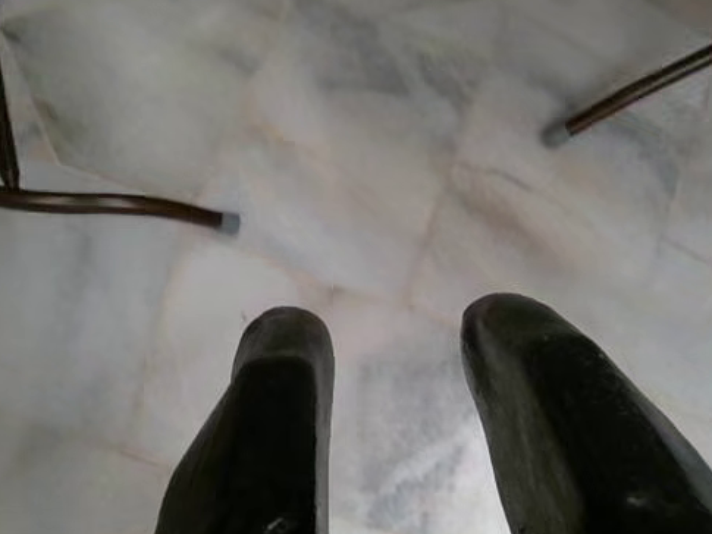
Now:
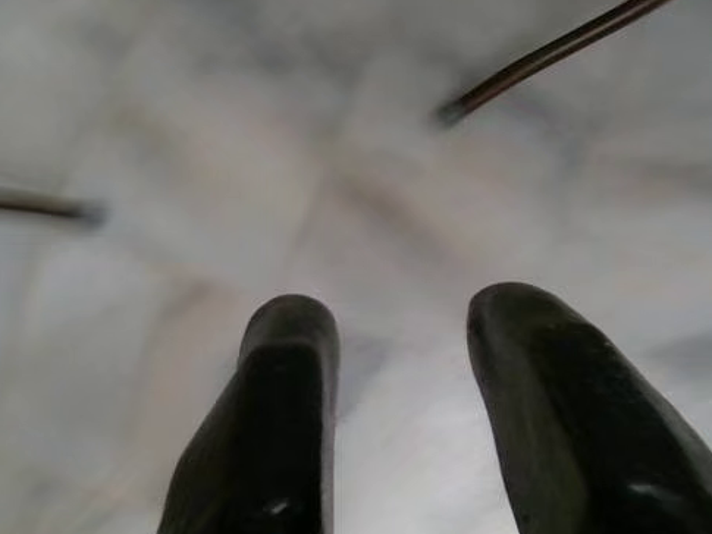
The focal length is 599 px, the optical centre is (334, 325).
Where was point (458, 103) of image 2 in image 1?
[563, 126]
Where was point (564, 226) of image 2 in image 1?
[667, 240]
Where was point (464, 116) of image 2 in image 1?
[569, 138]
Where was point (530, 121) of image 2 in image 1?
[631, 143]
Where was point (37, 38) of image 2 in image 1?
[172, 60]
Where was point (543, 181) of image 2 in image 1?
[646, 198]
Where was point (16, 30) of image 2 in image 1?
[153, 52]
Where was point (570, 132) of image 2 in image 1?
[668, 154]
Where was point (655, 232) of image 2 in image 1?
out of view
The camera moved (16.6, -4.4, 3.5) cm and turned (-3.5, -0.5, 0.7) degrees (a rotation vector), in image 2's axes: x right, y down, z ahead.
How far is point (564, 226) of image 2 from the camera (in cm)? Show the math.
Match in image 1: (667, 240)
Lens distortion: small
With the camera's turn undone = (667, 240) rotated by (3.5, 0.5, -0.7) degrees = (676, 198)
Disparity in x = 676 - 564 = 112 px
Pixels from centre = 676 - 334 = 342 px
Depth = (focal length * move right - pixels from centre * move ahead) / disparity = (599 * 16.6 - 342 * 3.5) / 112 = (9943.4 - 1197) / 112 = 8746.4 / 112 = 78.1 cm
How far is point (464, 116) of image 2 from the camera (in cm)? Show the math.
Match in image 1: (569, 138)
Lens distortion: small
With the camera's turn undone = (569, 138) rotated by (3.5, 0.5, -0.7) degrees = (578, 93)
Disparity in x = 578 - 464 = 114 px
Pixels from centre = 578 - 334 = 244 px
Depth = (focal length * move right - pixels from centre * move ahead) / disparity = (599 * 16.6 - 244 * 3.5) / 114 = (9943.4 - 854) / 114 = 9089.4 / 114 = 79.7 cm
